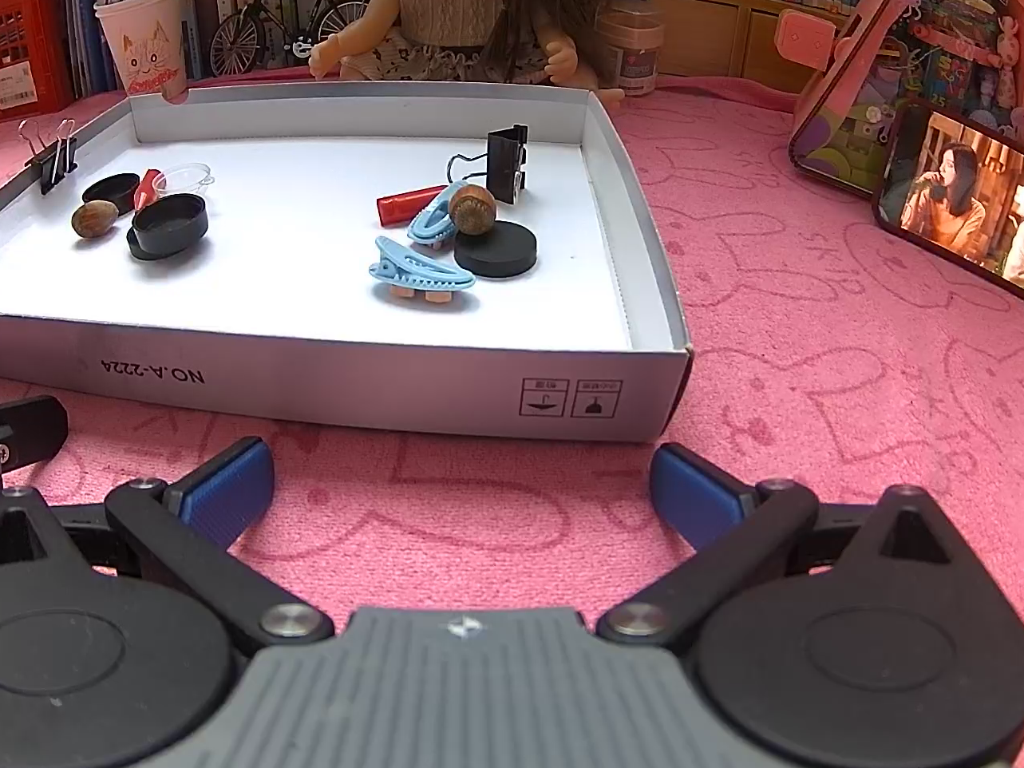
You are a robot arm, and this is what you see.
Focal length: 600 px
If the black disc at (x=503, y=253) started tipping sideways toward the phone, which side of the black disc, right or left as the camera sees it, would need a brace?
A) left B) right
B
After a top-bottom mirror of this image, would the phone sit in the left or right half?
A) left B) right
B
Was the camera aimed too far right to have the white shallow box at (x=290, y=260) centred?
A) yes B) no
A
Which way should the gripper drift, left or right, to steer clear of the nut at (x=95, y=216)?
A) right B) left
A
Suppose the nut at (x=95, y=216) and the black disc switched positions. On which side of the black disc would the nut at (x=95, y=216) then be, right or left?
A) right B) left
A
